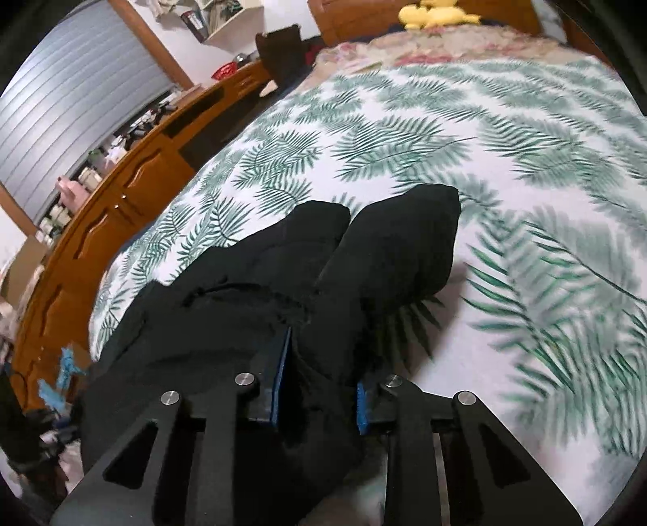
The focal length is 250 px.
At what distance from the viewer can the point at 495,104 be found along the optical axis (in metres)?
0.24

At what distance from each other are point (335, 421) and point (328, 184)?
10.15 inches

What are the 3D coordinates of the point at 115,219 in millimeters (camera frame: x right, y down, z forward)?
(-881, -217, 815)

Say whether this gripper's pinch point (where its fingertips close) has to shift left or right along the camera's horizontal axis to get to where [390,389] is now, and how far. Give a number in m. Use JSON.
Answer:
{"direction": "right", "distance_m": 0.024}

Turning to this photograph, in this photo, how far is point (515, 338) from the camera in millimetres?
108

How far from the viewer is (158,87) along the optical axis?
115.5 centimetres

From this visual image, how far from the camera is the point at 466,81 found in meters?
0.32

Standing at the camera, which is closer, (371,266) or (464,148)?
(371,266)

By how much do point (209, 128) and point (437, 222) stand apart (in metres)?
1.50

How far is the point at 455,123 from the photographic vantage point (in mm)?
255

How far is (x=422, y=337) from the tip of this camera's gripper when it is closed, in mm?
65

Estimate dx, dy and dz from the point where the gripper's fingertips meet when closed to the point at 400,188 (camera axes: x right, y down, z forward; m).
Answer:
(0.082, -0.116, 0.100)

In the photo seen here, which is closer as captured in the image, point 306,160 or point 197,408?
point 197,408

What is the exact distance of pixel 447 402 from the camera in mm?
67

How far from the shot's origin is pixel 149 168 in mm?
912

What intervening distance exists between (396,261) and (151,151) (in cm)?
127.6

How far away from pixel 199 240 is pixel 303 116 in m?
0.35

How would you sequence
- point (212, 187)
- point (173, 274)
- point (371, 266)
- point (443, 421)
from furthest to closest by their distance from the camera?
point (212, 187)
point (173, 274)
point (371, 266)
point (443, 421)

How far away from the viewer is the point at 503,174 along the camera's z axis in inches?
6.95

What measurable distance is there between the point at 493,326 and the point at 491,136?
9.37 inches

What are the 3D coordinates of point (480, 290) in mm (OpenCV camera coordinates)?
(107, 14, 137)

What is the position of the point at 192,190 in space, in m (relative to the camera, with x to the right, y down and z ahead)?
(-0.318, -0.200, 0.561)

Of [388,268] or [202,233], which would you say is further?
[202,233]

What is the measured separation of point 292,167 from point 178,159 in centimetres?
102.6

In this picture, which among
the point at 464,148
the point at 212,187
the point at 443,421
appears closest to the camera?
the point at 443,421

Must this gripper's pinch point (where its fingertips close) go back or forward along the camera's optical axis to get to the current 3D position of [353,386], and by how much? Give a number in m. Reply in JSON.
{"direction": "back", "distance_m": 0.041}

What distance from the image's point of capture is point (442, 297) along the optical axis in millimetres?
148
